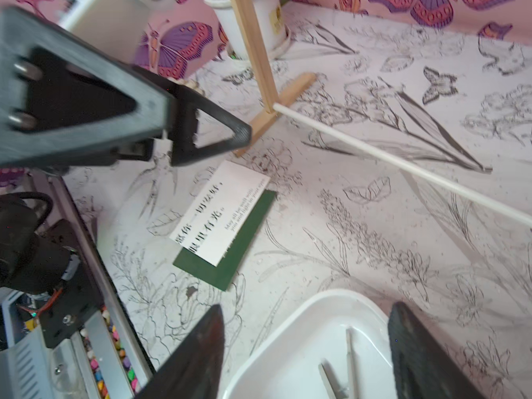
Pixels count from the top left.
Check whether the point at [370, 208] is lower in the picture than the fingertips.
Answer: No.
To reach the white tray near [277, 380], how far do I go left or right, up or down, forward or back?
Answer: I'd say 2.9 cm left, 20.3 cm down and 8.4 cm forward.
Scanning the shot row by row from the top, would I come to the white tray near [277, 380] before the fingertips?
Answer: No.
